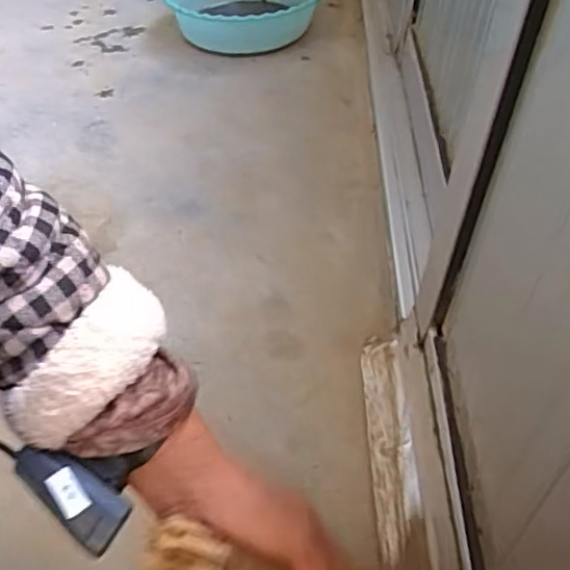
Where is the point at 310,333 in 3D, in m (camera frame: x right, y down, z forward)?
(0.021, 0.045, 0.652)

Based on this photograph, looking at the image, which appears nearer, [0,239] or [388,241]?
[0,239]

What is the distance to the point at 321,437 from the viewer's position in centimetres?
57.7

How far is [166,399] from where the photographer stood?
344mm

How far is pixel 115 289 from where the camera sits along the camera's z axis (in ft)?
1.125

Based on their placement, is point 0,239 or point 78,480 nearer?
point 0,239

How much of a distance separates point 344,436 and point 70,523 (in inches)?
11.48

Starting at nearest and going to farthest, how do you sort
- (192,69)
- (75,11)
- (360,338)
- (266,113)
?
(360,338) → (266,113) → (192,69) → (75,11)

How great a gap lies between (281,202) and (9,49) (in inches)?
25.11

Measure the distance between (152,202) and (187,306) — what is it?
0.585 feet

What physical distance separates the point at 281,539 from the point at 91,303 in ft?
0.565

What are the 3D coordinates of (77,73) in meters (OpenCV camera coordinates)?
(-0.345, -0.355, 1.001)

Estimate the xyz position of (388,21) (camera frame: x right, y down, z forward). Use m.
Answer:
(0.167, -0.443, 1.090)

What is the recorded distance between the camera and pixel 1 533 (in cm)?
48.5

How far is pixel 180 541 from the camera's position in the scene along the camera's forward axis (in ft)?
1.114

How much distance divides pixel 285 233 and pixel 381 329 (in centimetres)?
16.5

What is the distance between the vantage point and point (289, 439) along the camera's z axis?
57.3 centimetres

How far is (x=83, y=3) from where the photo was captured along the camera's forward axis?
1.191m

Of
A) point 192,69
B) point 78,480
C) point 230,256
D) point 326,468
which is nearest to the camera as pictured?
point 78,480

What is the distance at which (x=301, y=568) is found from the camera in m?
0.391

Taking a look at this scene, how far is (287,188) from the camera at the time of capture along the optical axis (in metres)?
0.809

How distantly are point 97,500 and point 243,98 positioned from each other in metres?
0.738

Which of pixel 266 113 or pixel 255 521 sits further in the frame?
pixel 266 113
